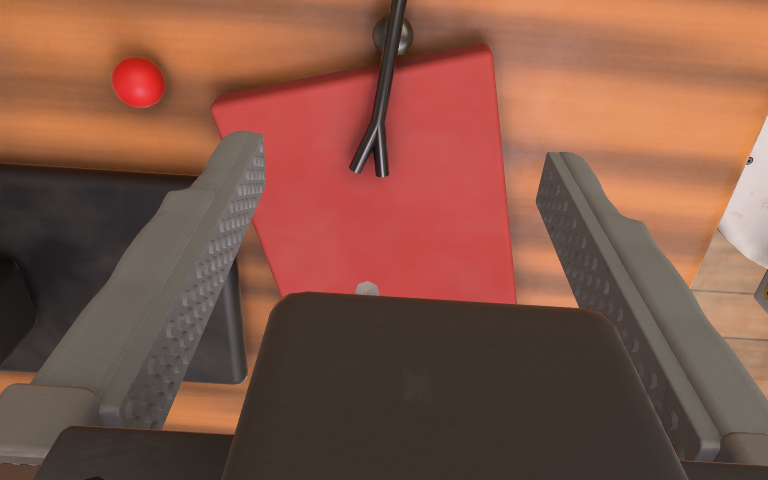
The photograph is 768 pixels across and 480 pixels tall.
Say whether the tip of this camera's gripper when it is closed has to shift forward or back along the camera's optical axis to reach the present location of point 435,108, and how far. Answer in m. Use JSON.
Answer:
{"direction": "forward", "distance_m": 0.148}

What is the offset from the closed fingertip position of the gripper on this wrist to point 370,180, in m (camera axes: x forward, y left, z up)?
(0.173, 0.014, 0.014)

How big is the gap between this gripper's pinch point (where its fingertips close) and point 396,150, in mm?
165

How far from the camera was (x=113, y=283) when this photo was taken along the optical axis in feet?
0.330

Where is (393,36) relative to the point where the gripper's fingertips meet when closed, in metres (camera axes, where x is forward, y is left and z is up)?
(0.123, 0.001, 0.083)

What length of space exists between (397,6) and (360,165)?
85 millimetres

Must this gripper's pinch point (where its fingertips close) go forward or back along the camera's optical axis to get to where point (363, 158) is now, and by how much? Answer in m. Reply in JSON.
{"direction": "forward", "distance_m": 0.150}

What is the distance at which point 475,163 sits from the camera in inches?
13.08

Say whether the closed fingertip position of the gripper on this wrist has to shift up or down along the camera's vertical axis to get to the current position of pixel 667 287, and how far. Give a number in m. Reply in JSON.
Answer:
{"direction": "down", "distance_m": 0.030}

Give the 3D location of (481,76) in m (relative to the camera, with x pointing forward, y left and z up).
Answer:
(0.305, -0.052, 0.088)

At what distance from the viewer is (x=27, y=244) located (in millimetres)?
373

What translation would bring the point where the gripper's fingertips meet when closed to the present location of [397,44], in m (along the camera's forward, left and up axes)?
(0.125, -0.001, 0.080)

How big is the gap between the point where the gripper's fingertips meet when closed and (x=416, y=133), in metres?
0.161

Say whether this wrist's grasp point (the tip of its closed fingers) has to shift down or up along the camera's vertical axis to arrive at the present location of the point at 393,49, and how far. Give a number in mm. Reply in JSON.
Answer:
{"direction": "up", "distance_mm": 77}

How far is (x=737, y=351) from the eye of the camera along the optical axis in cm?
145.2

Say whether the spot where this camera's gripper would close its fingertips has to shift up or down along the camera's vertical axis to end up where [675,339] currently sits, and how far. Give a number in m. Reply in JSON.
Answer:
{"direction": "down", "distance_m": 0.038}

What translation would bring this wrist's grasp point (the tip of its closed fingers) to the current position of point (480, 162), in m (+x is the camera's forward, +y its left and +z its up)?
(0.165, -0.051, 0.024)

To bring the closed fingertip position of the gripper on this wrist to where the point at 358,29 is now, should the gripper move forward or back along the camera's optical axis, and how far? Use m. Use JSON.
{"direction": "forward", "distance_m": 0.147}
